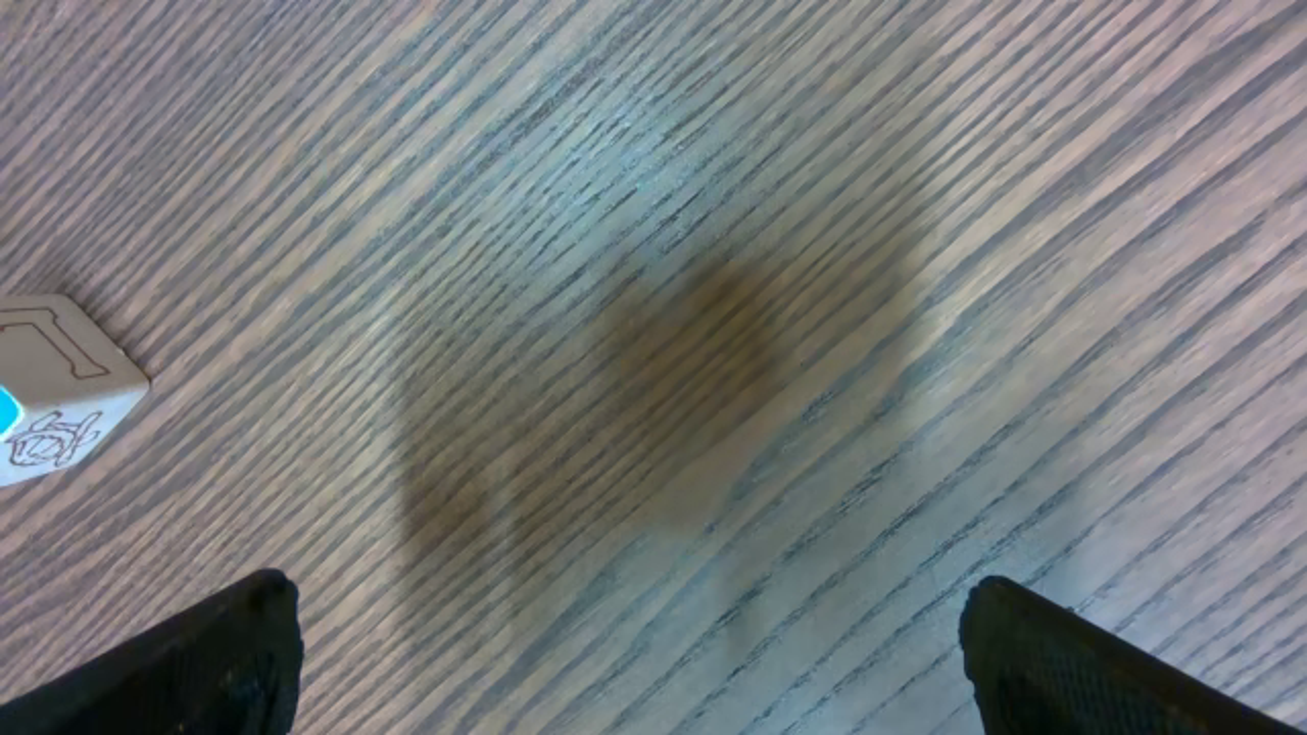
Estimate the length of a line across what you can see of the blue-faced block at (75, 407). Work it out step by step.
Real span ≈ 3.8 cm
Edges: (75, 303), (75, 464)
Apparent span = 464 - 303 = 161 px
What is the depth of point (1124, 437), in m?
0.138
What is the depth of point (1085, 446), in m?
0.139
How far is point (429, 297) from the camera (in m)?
0.146
